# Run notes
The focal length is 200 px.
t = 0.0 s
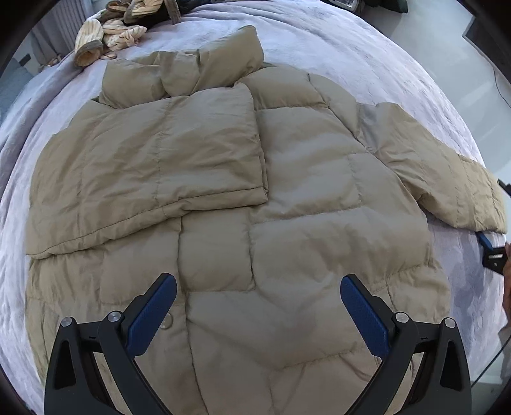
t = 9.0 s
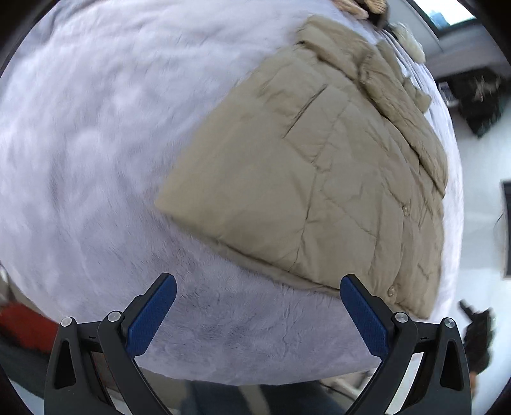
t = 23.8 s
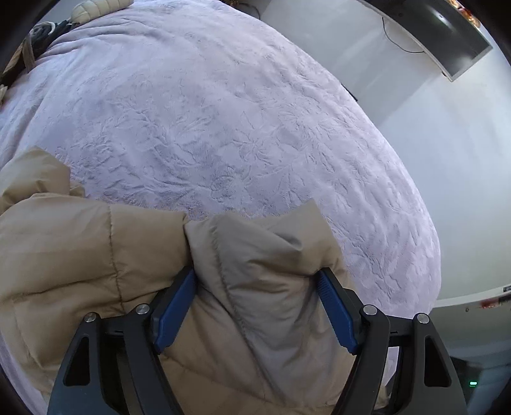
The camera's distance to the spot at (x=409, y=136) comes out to 82 centimetres.
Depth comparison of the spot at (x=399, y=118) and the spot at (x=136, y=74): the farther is the spot at (x=399, y=118).
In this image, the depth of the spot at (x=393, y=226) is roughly 33 centimetres.
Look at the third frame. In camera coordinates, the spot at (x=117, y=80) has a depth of 21 centimetres.
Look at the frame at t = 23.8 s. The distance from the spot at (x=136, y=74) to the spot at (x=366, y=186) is 46 centimetres.
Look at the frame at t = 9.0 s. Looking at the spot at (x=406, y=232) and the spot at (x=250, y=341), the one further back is the spot at (x=406, y=232).
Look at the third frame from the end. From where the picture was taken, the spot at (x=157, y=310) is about 8 centimetres away.
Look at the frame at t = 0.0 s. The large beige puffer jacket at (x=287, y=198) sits 16 centimetres from the camera.
